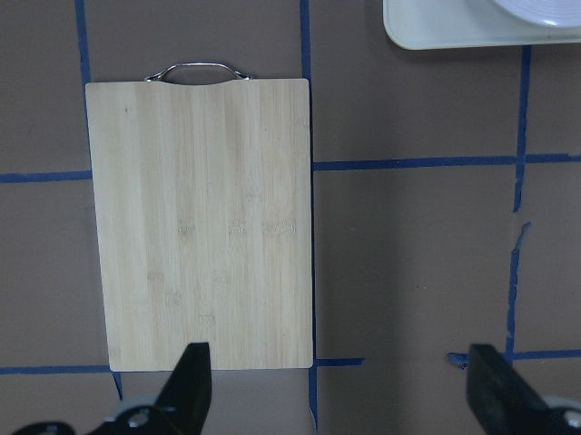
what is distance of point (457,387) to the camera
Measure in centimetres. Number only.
52
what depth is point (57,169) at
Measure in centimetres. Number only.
48
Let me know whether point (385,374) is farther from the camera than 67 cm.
nope
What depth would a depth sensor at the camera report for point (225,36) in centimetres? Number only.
45
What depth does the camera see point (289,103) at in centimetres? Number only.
45
